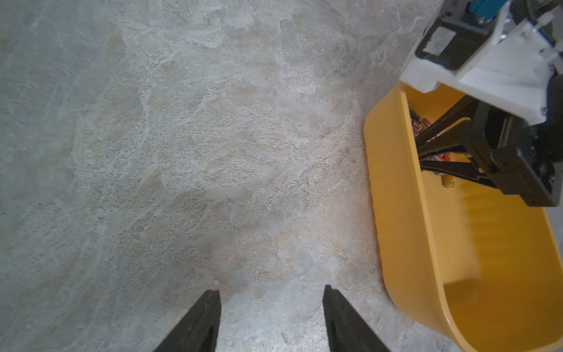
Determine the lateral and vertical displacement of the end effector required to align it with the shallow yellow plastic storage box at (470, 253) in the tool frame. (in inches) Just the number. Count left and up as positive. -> -9.2, -3.5
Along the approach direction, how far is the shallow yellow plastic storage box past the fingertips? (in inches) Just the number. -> 4.4
